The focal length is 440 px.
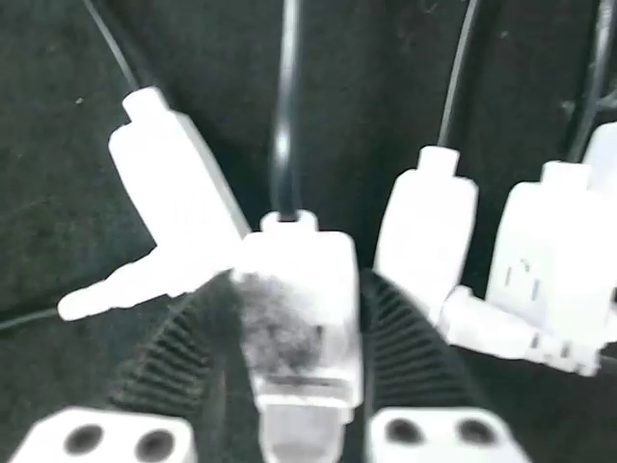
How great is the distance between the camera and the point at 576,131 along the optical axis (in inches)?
5.41

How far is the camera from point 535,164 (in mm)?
140

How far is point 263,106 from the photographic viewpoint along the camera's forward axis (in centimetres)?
13.7

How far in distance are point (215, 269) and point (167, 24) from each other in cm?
7.4

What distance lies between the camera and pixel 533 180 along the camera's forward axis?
0.463 feet

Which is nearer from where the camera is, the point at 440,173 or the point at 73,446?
the point at 73,446

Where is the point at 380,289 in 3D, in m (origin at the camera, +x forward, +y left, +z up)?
(0.117, -0.021, -0.017)

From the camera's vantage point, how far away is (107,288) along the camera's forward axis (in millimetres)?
139

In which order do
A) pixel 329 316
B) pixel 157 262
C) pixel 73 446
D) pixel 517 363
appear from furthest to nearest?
pixel 517 363
pixel 157 262
pixel 329 316
pixel 73 446

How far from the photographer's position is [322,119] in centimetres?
13.8

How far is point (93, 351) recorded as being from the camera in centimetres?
15.6

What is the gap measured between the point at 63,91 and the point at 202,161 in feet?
0.17

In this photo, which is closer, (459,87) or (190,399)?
(190,399)

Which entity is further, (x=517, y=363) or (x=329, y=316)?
(x=517, y=363)

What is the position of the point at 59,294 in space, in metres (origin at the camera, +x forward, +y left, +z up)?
(0.151, 0.083, -0.024)

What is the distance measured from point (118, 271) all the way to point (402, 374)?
0.10m

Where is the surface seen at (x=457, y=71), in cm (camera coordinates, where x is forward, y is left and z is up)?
(13.4, -4.7, 4.7)

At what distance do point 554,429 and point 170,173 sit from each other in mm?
163

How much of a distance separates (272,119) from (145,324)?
0.08m

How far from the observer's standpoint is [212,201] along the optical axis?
0.412ft

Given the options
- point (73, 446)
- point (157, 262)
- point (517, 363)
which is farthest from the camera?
point (517, 363)

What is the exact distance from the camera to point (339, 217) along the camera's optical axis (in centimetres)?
14.5

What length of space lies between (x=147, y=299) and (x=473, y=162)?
0.11 metres
